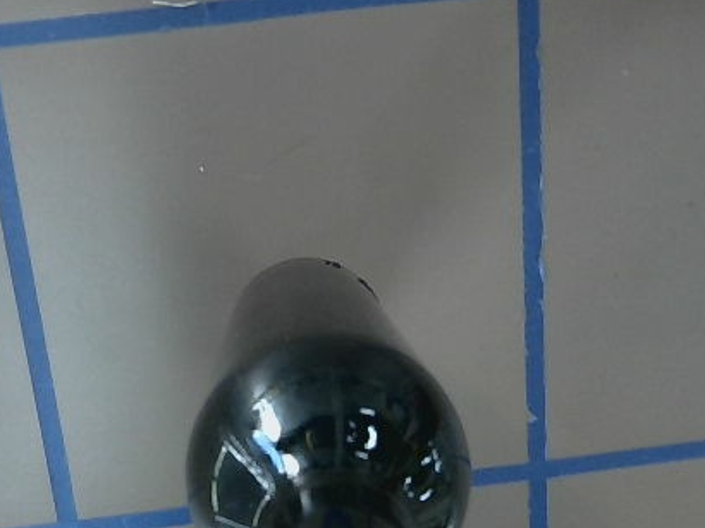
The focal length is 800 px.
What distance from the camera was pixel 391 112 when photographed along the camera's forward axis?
0.369 meters

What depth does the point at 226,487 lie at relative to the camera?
180 mm

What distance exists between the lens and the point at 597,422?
0.415 meters

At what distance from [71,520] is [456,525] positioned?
26.2 cm

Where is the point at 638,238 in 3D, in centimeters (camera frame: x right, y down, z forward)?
(13.7, -1.2, 39.8)

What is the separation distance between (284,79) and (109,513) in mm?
229

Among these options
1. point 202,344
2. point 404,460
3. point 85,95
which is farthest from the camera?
point 202,344

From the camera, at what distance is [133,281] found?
36.7 cm

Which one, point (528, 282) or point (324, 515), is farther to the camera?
point (528, 282)

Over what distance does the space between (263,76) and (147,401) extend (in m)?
0.164

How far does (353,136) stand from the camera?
369 mm

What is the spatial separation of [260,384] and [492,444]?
0.819 feet

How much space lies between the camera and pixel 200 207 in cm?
36.5

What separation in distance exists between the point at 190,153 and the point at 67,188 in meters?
0.058

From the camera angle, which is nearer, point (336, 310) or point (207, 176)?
point (336, 310)

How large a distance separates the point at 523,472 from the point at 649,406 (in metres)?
0.072

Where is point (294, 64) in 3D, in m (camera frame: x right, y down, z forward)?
(-0.026, -0.089, 0.359)

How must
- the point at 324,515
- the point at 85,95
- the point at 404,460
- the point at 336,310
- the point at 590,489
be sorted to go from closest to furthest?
the point at 324,515 < the point at 404,460 < the point at 336,310 < the point at 85,95 < the point at 590,489

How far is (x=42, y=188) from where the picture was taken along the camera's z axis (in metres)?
0.353

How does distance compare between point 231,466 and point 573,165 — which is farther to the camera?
point 573,165

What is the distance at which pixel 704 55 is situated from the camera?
15.18 inches

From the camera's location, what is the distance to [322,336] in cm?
20.0

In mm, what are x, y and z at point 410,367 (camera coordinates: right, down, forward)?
(14, 25, 196)
